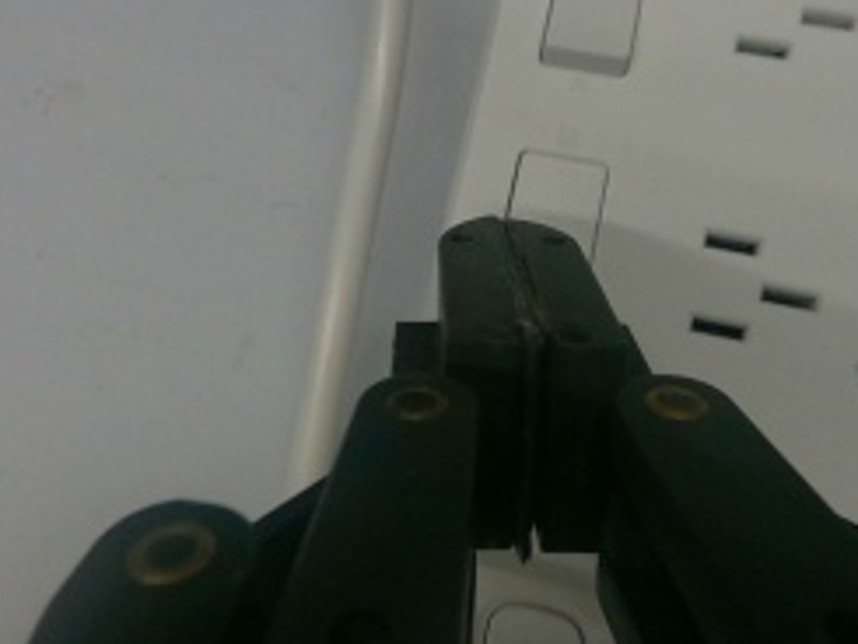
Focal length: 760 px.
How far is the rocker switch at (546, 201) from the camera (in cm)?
11.2
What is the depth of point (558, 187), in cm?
11.7
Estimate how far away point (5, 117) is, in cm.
15.9
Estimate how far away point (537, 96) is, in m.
0.120
